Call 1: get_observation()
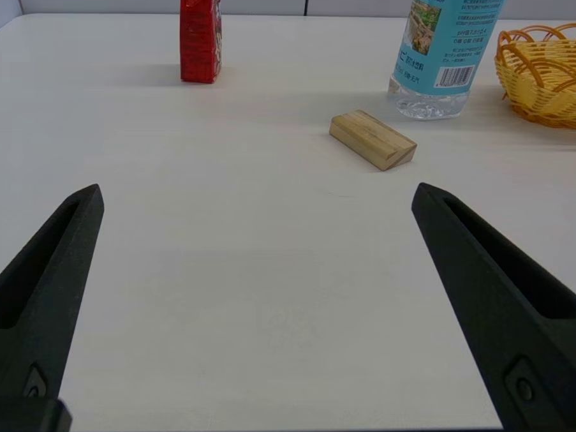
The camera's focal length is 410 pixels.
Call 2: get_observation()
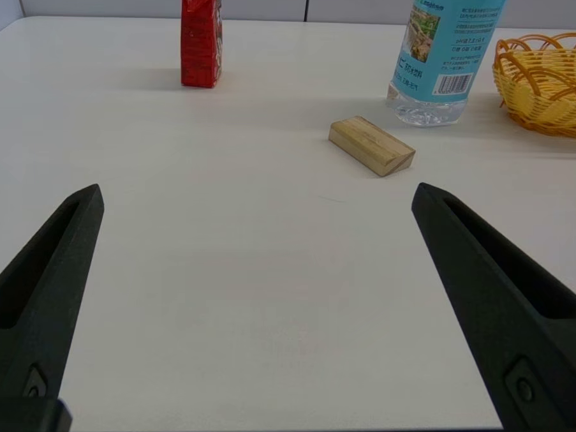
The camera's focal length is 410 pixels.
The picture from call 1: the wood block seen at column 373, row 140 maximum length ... 66 millimeters
